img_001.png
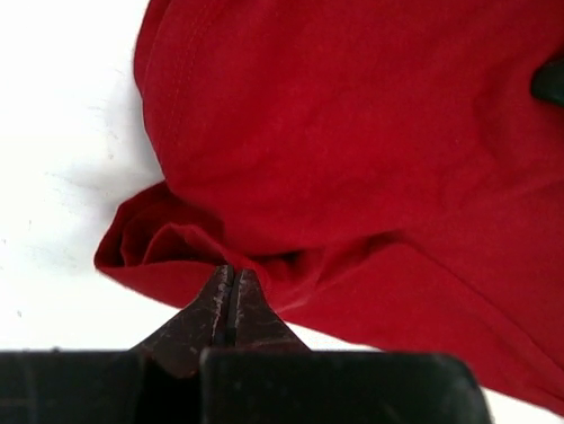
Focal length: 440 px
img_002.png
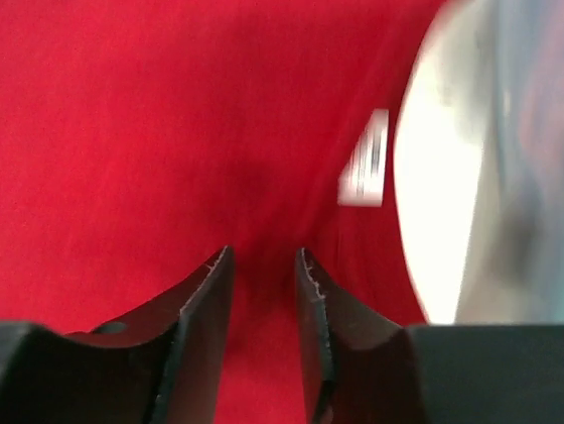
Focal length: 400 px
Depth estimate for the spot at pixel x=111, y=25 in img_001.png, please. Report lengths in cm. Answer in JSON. {"result_cm": 18.8}
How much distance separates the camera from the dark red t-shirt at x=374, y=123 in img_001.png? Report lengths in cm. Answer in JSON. {"result_cm": 22.4}
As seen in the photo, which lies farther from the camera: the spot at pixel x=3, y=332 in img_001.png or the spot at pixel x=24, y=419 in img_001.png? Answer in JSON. {"result": "spot at pixel x=3, y=332 in img_001.png"}
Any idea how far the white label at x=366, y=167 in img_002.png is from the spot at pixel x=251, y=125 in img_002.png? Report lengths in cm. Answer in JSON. {"result_cm": 4.8}
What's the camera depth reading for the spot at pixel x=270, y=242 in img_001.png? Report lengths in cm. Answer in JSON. {"result_cm": 21.5}
